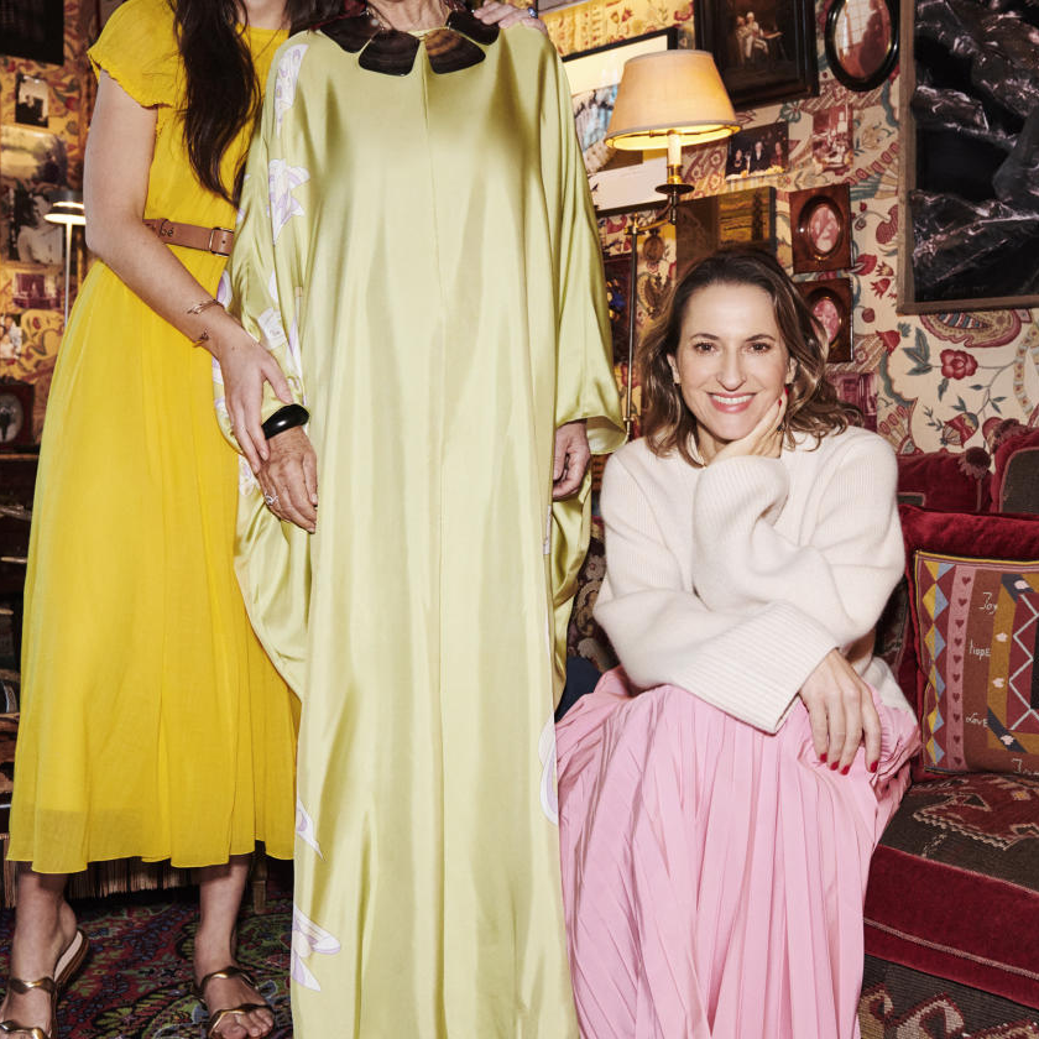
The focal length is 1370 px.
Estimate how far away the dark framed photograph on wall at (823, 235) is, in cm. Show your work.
Edge pixels: (821, 187), (821, 272)
Real size ≈ 18.3 cm
Size in pixels = 272 - 187 = 85 px
Distance = focal length × real size / size in pixels = 1370 × 18.3 / 85 = 295.0 cm
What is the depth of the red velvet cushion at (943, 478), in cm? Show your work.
Edge pixels: (897, 481), (990, 481)
Real size ≈ 15.8 cm
Size in pixels = 990 - 897 = 93 px
Distance = focal length × real size / size in pixels = 1370 × 15.8 / 93 = 232.8 cm
